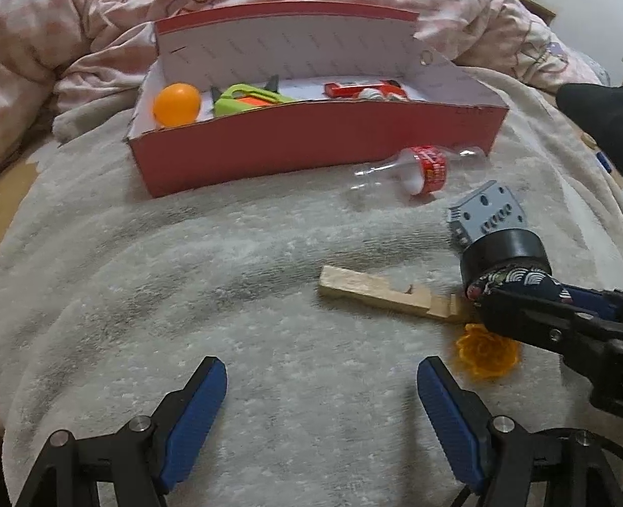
> dist the orange ball at column 178, row 104 to the red box at column 314, row 145?
(1) 1.7 centimetres
(2) 11.9 centimetres
(3) 6.2 centimetres
(4) 3.2 centimetres
2
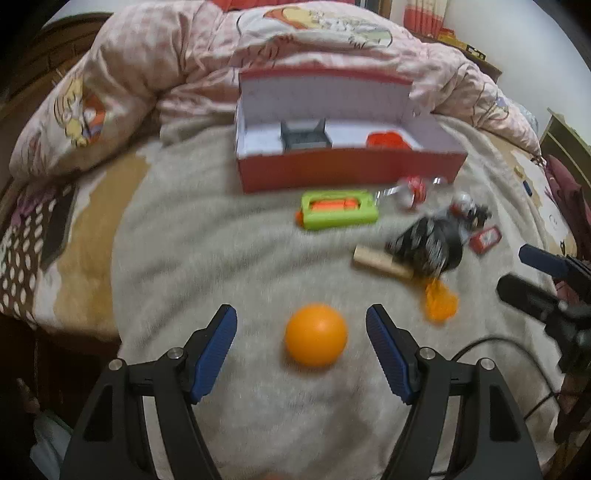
> dist pixel column 221, row 168 to the wooden block at column 381, row 262?
(1) 20.3 centimetres
(2) 13.7 centimetres
(3) 9.3 centimetres
(4) 6.3 centimetres
1
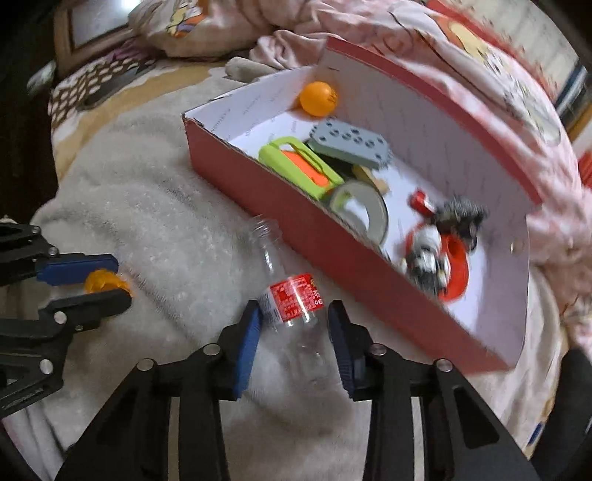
> dist pixel column 168, row 327 to the orange ball at column 317, row 98?
(1) 50.0 centimetres
(2) 22.9 centimetres
(3) 4.8 centimetres
(4) 10.5 centimetres
2
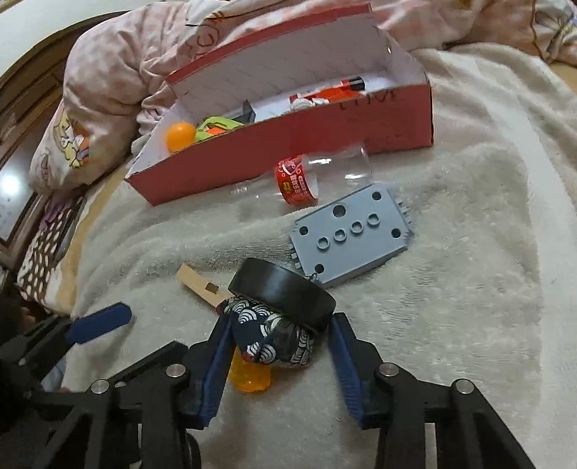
> dist the patterned pouch at column 271, row 337 to pixel column 423, row 62?
(1) 32.3 centimetres
(2) 62.1 centimetres
(3) 16.8 centimetres
1
